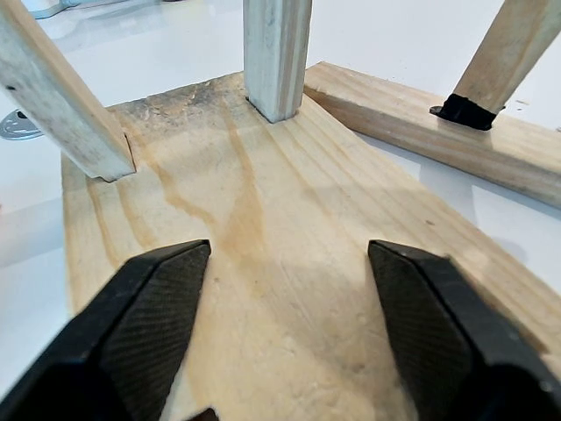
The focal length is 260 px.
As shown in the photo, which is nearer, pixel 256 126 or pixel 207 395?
pixel 207 395

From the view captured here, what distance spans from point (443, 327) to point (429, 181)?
12.7 centimetres

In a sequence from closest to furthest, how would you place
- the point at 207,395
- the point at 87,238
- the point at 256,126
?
the point at 207,395 < the point at 87,238 < the point at 256,126

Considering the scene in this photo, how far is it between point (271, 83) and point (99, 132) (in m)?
0.094

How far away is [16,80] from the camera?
9.5 cm

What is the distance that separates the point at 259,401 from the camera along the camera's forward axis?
7.6cm

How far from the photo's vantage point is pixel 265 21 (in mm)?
138

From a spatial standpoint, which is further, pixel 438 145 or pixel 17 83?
pixel 438 145

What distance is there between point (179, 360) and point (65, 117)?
11.3 centimetres

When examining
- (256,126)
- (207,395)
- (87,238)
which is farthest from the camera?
(256,126)

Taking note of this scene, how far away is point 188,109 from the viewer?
0.164 metres

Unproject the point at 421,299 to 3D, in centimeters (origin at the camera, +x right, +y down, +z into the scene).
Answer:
(3.3, 1.7, 6.4)

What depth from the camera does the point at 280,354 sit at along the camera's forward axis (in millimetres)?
78

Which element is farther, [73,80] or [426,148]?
[426,148]

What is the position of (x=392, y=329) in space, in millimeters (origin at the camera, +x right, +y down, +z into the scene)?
(32, 30, 79)

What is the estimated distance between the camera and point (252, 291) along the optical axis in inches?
3.62

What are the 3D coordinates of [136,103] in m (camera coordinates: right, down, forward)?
(-0.101, -0.085, 0.180)

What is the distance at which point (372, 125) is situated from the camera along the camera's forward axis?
18.2 centimetres

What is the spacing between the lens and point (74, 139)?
12.0 centimetres

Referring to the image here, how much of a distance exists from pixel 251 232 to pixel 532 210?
150 mm

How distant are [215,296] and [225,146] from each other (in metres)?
0.083

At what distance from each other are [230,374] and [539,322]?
9.5 centimetres

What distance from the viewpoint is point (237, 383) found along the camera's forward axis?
0.246ft
